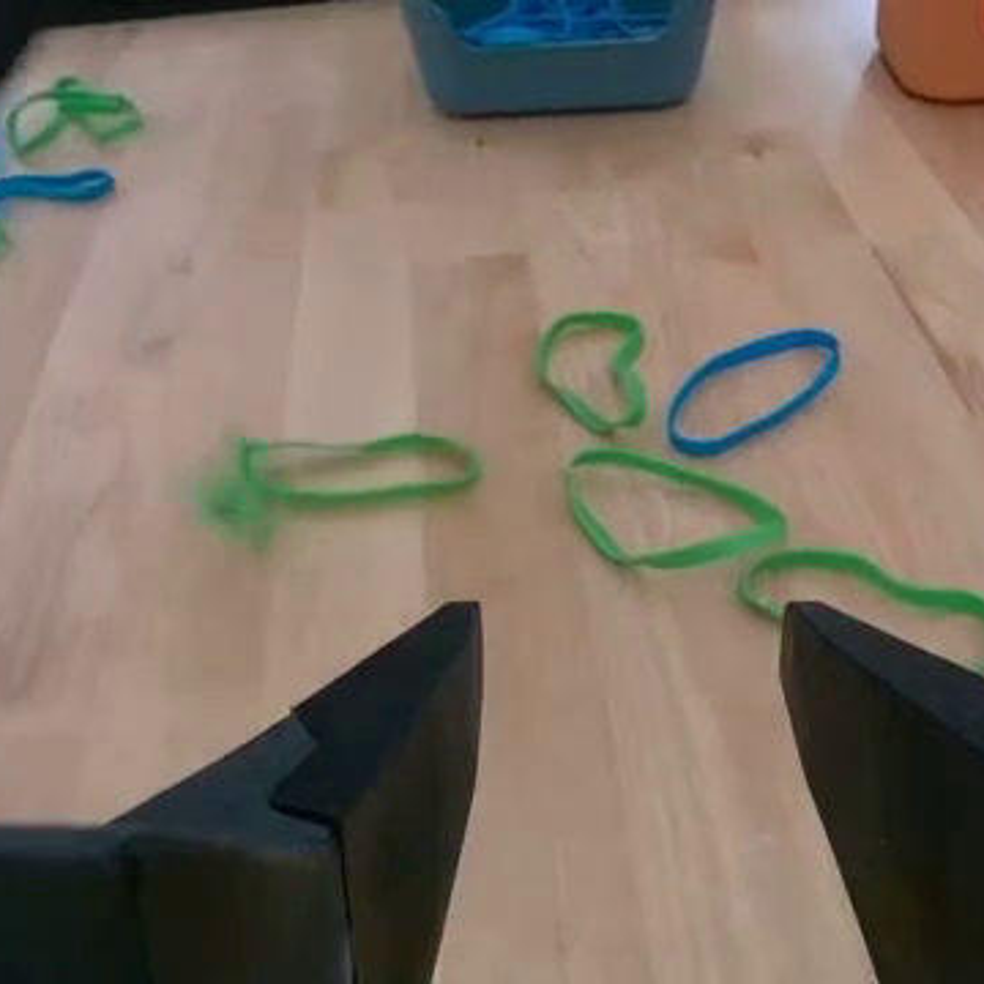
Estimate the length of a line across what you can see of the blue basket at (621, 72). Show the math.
True size ~ 13.5 cm
Opposite edges: (416, 58), (701, 58)
Size in pixels = 701 - 416 = 285 px
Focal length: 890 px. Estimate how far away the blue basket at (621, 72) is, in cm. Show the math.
Distance from the camera = focal length * true size / size in pixels = 890 * 13.5 / 285 = 42.2 cm
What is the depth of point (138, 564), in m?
0.273
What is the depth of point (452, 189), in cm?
40.0
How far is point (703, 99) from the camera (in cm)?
44.4
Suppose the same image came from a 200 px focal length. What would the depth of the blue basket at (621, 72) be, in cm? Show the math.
Distance from the camera = focal length * true size / size in pixels = 200 * 13.5 / 285 = 9.5 cm
